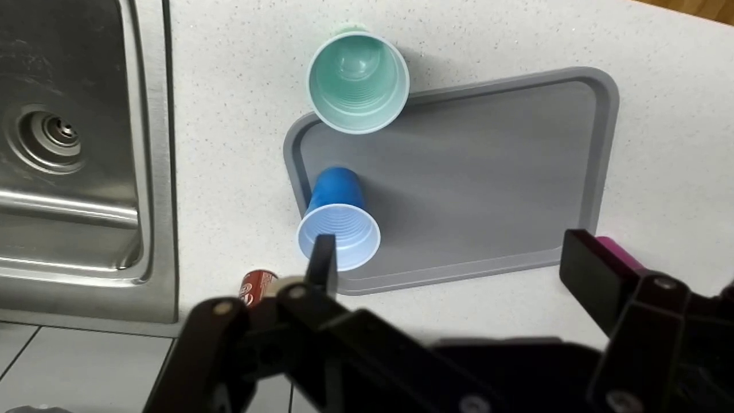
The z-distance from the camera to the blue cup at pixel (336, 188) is 49.1 cm.
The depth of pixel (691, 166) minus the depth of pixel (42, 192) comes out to -9.7 cm.
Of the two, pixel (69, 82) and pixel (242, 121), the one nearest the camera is pixel (242, 121).
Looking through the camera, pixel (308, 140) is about 52.0 cm away.
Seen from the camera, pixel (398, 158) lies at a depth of 54.2 cm.
